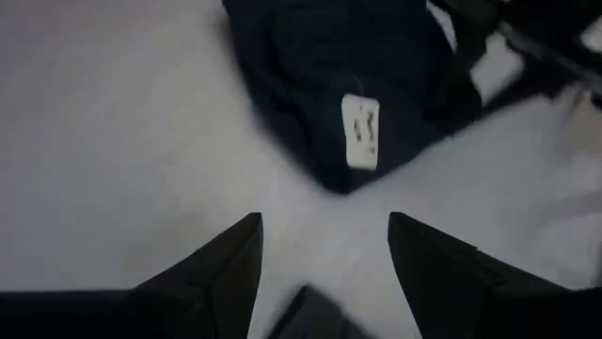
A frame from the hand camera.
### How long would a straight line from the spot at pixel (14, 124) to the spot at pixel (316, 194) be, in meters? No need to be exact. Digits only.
0.20

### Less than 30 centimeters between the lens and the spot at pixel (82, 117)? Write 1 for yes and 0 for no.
1

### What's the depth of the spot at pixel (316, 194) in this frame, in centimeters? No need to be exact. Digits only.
24

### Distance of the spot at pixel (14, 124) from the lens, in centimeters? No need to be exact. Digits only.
18

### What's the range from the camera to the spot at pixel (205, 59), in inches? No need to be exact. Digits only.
9

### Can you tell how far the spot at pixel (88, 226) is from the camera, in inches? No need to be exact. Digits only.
7

